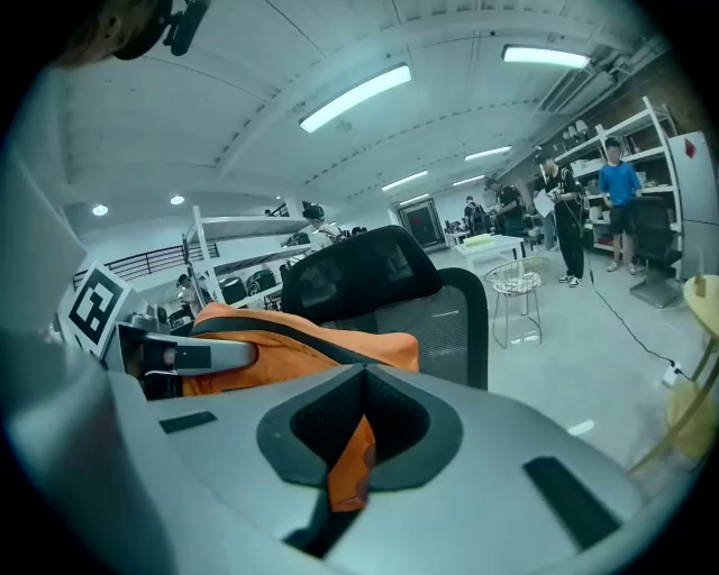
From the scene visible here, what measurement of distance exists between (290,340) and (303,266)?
277 mm

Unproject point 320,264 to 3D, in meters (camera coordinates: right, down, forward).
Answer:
(-0.103, -0.041, 0.400)

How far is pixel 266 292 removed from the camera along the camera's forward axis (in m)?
1.702

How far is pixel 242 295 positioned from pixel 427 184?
17.069 ft

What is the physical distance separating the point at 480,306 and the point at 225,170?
291.7 cm

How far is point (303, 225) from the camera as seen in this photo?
2828 mm

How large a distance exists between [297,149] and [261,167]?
68.7 centimetres

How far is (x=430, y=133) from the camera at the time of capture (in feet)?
7.555

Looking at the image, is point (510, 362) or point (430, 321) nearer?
point (430, 321)

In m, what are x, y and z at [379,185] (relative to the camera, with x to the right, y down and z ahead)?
(0.435, -2.676, 4.363)

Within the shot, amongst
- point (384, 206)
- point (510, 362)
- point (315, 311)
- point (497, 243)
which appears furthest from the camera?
point (384, 206)

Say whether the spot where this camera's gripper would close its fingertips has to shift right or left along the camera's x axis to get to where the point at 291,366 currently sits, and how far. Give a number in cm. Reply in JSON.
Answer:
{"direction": "left", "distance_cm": 6.2}

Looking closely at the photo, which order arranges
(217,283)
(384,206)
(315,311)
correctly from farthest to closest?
(384,206)
(217,283)
(315,311)

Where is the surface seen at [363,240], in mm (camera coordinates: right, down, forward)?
(0, -92, 375)

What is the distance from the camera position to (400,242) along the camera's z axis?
0.326 metres

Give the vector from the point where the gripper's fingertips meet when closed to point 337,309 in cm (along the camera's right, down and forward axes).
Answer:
(-5.6, 1.5, 29.7)

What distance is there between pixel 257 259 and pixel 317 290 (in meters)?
1.916

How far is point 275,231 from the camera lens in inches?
101.04

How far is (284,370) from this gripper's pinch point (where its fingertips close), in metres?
0.085

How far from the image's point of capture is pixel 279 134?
5.593 ft

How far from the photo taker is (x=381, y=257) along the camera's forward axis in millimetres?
357

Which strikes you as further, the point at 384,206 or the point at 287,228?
the point at 384,206

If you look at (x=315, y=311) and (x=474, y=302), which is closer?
(x=474, y=302)

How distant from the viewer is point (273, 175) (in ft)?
8.671

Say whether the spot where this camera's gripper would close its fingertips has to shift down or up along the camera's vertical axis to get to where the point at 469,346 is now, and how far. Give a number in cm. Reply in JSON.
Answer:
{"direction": "down", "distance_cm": 9.4}

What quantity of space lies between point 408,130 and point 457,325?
352.8cm

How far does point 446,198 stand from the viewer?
451.1 cm
